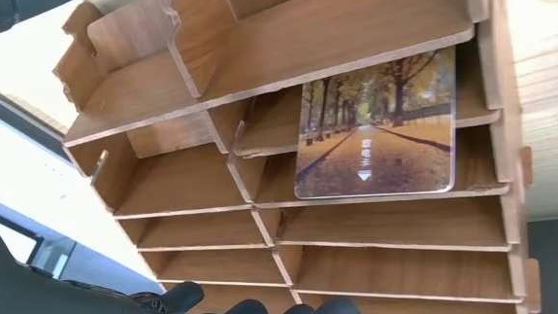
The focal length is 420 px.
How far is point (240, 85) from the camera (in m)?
0.17
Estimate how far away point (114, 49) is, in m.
0.24
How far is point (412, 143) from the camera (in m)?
0.14
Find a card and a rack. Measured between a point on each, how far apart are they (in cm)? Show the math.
Card: at (376, 147), depth: about 14.7 cm
Rack: at (249, 16), depth: about 20.1 cm
Offset in the image plane: about 8.4 cm
Depth offset = 20.1 - 14.7 = 5.4 cm
Straight-line distance = sqrt(offset in the image plane^2 + depth offset^2) = sqrt(8.4^2 + 5.4^2) = 10.0 cm
